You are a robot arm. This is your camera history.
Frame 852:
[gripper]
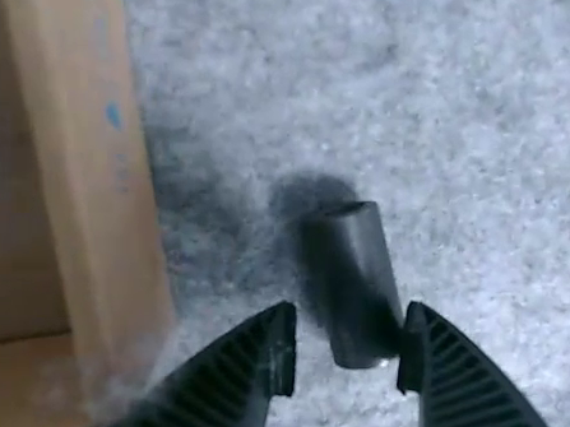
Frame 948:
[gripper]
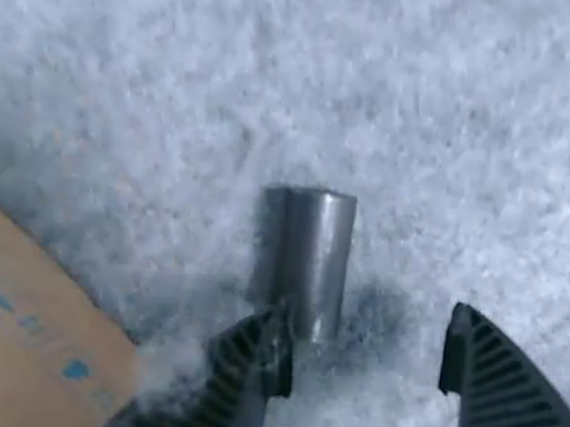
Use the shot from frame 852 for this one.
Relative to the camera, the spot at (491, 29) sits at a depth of 146 mm.
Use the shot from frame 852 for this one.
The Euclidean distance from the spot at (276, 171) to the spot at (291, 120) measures 14 mm.
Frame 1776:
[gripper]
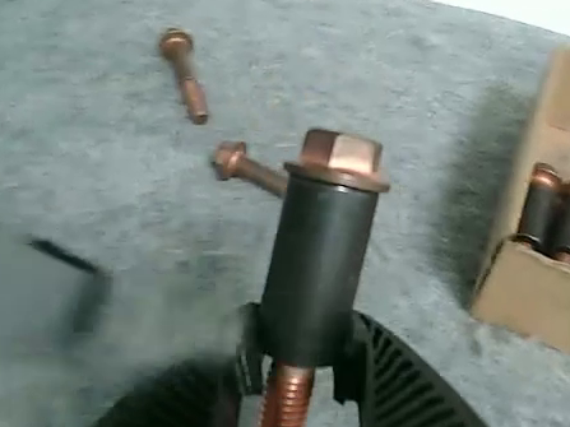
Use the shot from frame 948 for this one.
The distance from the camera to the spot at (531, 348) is 139 mm.
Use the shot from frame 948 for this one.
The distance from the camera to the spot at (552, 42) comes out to 133 mm.
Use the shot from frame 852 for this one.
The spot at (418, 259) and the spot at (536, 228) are 33 mm apart.
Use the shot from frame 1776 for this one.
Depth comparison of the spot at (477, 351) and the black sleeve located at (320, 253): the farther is the spot at (477, 351).
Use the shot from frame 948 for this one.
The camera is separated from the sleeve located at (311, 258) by 139 mm.
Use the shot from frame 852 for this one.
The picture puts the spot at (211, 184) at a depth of 150 mm.
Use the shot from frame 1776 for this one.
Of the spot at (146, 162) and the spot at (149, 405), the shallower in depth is the spot at (149, 405).
